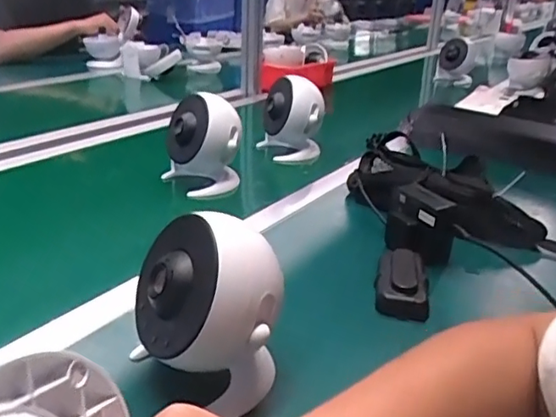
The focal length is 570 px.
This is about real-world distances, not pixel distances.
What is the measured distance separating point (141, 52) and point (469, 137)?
0.96 m

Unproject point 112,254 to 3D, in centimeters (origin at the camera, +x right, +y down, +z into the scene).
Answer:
(-27.4, 7.6, 93.9)

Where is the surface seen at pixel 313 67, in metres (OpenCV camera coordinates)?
(0.096, -0.387, 1.554)

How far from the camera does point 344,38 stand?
2.64m

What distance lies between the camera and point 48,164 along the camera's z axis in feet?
2.80

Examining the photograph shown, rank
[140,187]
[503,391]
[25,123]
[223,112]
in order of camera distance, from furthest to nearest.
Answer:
[25,123], [140,187], [223,112], [503,391]

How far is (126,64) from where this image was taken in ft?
5.23

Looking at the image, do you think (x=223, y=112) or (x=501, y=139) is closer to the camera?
(x=223, y=112)

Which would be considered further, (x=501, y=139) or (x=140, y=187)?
(x=501, y=139)

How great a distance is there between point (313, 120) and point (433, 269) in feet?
1.30

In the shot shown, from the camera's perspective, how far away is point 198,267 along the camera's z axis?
0.40 meters

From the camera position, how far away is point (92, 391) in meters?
0.26

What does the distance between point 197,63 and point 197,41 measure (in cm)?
8.9

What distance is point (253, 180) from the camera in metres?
1.03

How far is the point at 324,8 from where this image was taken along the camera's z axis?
2.62 m

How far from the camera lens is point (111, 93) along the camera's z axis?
1713 millimetres

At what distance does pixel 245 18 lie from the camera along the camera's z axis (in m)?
1.44

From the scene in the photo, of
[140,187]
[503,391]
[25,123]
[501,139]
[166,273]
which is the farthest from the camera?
[25,123]

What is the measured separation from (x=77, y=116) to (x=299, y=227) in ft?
4.41

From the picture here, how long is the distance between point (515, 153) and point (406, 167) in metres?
0.25

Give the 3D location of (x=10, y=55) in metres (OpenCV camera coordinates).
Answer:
(-0.831, -0.476, 1.763)

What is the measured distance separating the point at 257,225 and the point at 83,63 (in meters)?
1.16

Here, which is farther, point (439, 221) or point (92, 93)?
point (92, 93)
